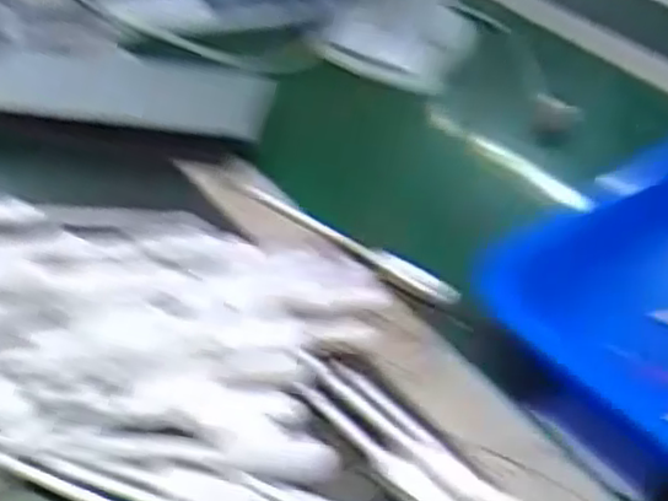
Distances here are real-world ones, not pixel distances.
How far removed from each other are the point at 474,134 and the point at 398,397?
1.141 feet

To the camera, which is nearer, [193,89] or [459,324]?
[459,324]

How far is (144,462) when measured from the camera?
385 millimetres

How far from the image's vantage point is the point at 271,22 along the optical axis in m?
0.754

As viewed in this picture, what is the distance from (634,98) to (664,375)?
33.6cm

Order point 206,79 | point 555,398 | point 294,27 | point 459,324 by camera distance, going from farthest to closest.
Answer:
point 294,27 > point 206,79 > point 459,324 > point 555,398

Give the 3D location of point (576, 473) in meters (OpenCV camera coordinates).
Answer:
(0.114, 0.105, 0.405)

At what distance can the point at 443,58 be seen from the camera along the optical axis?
715 millimetres

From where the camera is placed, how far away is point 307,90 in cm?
68.7

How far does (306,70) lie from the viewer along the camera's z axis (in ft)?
2.276

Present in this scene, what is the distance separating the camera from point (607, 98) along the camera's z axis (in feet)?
2.394

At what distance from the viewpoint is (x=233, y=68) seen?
0.687m

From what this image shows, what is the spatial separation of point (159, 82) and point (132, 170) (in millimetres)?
125

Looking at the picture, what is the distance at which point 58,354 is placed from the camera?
426 mm

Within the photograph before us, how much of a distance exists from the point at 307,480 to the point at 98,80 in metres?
0.408

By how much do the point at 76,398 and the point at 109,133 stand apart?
0.215 metres

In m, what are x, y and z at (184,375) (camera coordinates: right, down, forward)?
(-0.072, 0.060, 0.417)

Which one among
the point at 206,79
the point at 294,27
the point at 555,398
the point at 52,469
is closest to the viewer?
the point at 52,469

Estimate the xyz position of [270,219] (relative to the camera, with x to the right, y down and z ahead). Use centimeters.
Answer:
(-4.0, -2.0, 54.0)

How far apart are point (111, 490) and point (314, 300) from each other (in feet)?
0.458

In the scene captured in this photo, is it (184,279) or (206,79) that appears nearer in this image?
(184,279)

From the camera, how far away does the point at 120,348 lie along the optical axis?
1.401 feet

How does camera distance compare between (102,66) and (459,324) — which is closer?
(459,324)
